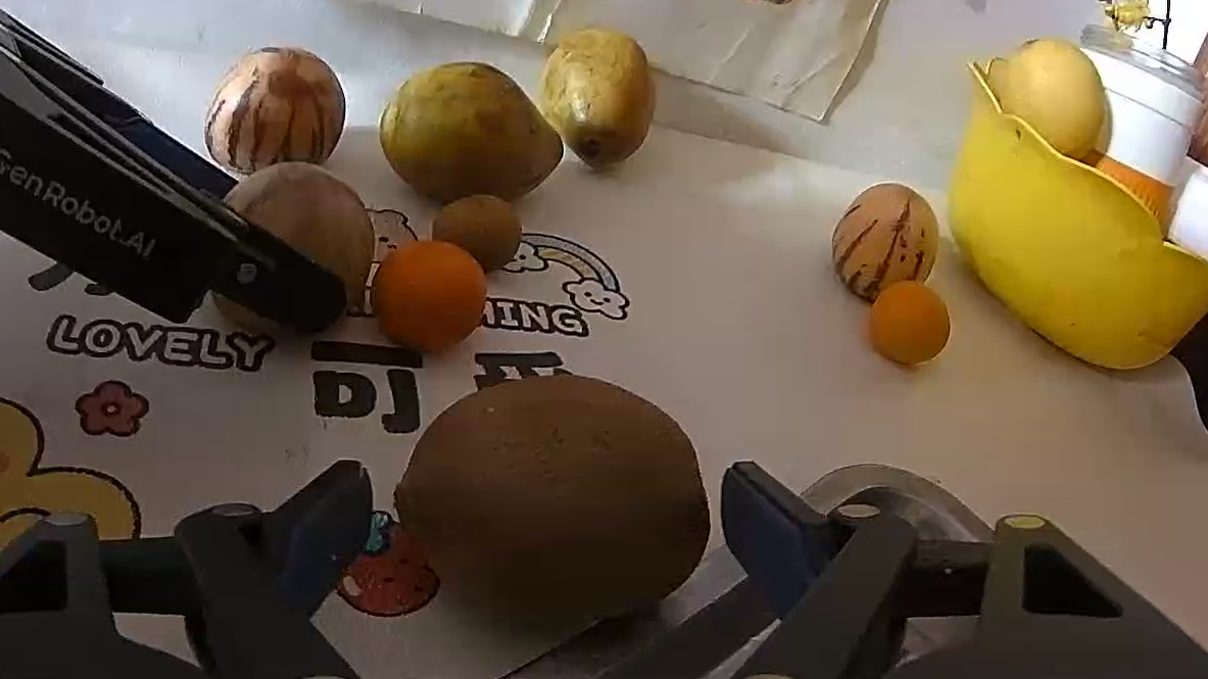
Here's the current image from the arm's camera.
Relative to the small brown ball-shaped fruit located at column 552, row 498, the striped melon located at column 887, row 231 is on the right in the image.
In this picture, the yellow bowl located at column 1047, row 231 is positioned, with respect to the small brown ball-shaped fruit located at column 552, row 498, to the right.
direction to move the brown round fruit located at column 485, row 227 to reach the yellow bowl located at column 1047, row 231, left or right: right
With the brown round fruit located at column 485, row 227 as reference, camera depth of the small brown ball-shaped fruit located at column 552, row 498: closer.
